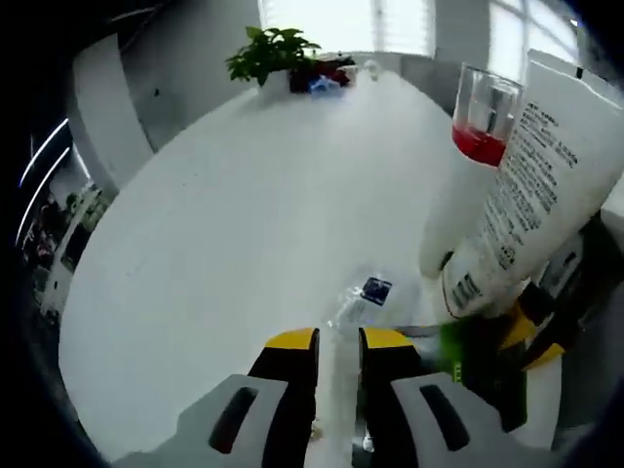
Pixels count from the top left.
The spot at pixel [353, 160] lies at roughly 29.0 centimeters from the camera.
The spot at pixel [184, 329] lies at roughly 15.6 centimeters from the camera.
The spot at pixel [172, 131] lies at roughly 176.9 centimeters from the camera.
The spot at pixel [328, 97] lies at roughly 57.7 centimeters from the camera.
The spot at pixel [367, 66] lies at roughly 112.4 centimeters from the camera.
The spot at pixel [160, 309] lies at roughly 17.0 centimeters from the camera.
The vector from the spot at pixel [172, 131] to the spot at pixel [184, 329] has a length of 290.0 centimeters.
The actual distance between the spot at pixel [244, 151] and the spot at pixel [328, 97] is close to 40.4 centimeters.
